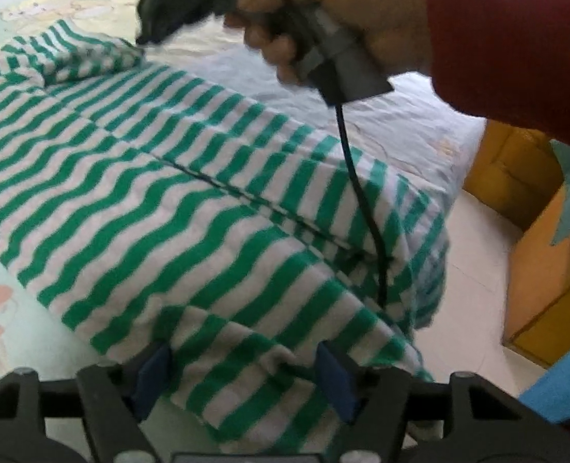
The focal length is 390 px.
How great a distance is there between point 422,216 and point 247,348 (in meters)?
0.16

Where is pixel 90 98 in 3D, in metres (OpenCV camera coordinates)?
(-0.151, -0.108, 0.266)

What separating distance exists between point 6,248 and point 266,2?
0.21 metres

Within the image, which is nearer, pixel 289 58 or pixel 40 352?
pixel 40 352

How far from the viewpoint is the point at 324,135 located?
0.920ft

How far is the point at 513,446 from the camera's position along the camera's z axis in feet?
0.19

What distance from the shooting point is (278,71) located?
0.25 meters

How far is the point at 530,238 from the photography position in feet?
4.23

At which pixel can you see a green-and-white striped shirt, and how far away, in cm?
(145, 181), 20.0 cm

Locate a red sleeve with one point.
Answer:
(522,41)

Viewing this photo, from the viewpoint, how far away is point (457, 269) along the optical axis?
1334 mm

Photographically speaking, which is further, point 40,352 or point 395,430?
point 40,352

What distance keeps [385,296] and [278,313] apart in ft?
0.20

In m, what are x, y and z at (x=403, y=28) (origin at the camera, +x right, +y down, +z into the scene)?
(0.073, -0.122, 0.202)

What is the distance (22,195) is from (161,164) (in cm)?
8.6

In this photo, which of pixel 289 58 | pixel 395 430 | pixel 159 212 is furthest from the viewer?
pixel 289 58

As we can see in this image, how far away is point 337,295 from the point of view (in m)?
0.17

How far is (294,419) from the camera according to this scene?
149mm

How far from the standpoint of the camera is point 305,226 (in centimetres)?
21.0
